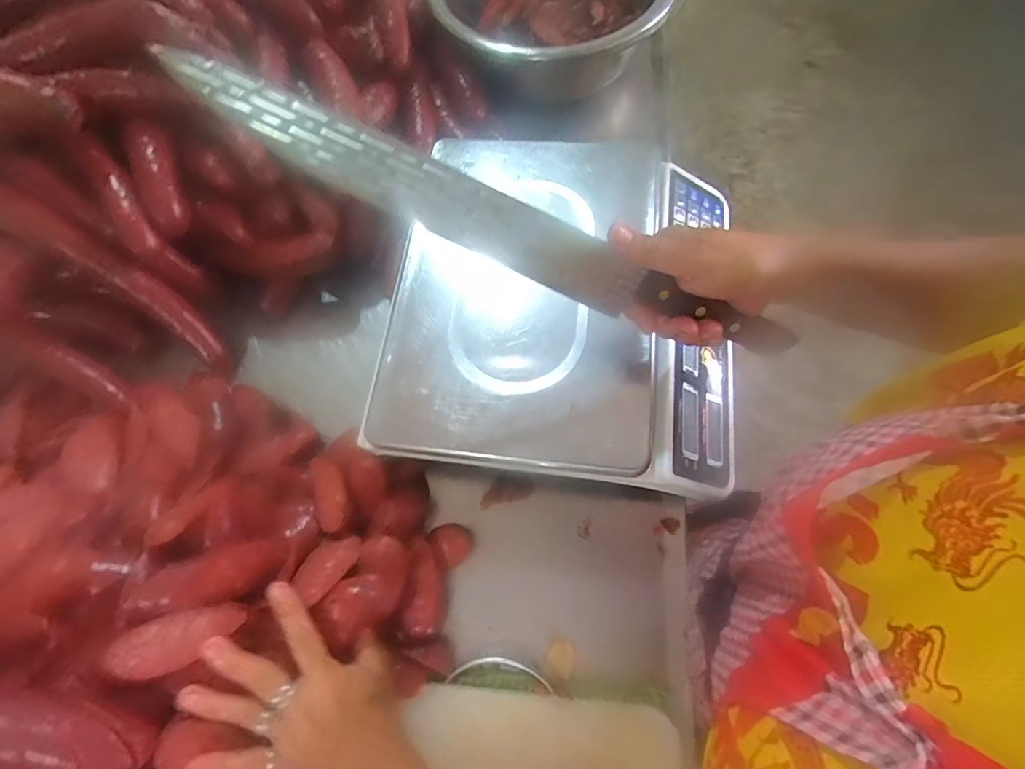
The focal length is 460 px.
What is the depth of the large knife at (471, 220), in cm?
28.7
